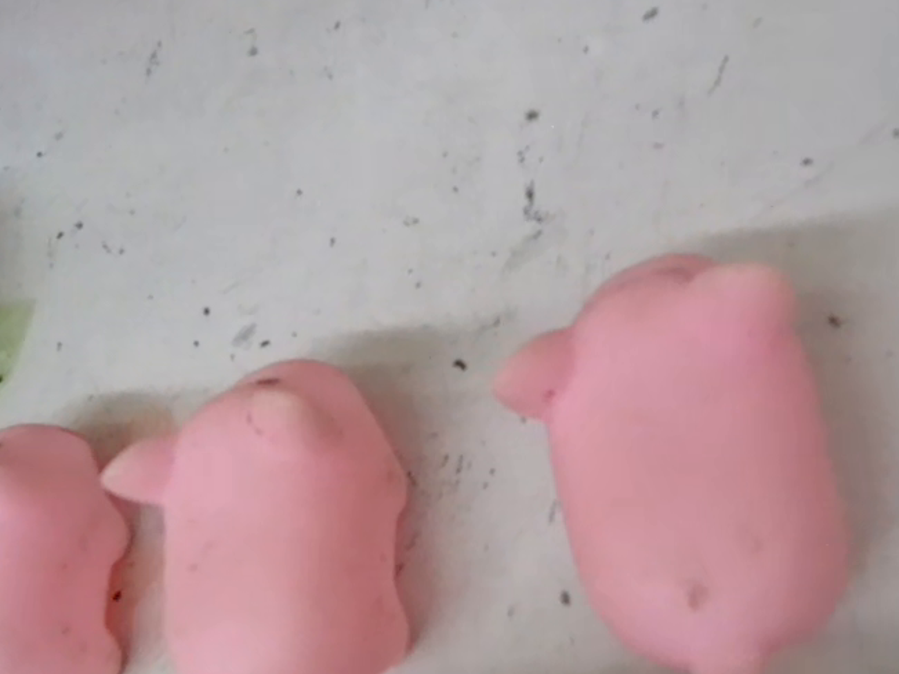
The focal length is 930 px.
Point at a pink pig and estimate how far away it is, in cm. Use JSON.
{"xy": [667, 392], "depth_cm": 9.6}
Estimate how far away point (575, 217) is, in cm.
13.8
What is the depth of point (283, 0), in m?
0.182
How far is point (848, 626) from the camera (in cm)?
10.6
